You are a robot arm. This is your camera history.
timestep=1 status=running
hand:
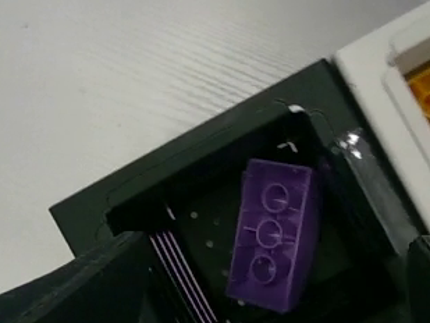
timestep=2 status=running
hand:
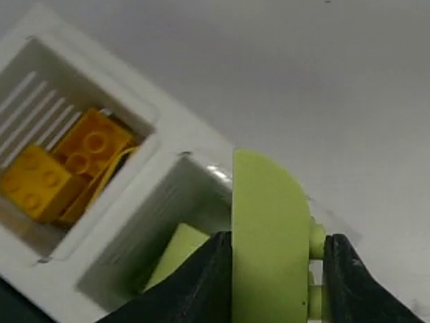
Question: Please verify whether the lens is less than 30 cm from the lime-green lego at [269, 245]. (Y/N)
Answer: Y.

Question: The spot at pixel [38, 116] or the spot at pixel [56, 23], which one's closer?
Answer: The spot at pixel [56, 23].

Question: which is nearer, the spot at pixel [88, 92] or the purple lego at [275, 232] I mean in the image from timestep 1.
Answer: The purple lego at [275, 232].

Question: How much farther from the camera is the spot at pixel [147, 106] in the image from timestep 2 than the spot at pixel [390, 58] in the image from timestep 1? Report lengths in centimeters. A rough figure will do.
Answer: 7 cm.

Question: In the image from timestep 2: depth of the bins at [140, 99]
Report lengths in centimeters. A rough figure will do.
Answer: ~25 cm.

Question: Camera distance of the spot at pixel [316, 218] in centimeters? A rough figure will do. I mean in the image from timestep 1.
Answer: ~27 cm.

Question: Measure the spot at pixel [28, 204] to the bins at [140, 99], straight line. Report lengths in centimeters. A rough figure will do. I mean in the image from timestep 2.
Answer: ~10 cm.

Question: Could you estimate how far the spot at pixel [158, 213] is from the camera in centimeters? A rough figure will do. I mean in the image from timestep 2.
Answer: ~26 cm.

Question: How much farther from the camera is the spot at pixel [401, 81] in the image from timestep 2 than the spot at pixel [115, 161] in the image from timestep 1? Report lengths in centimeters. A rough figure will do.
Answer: 5 cm.

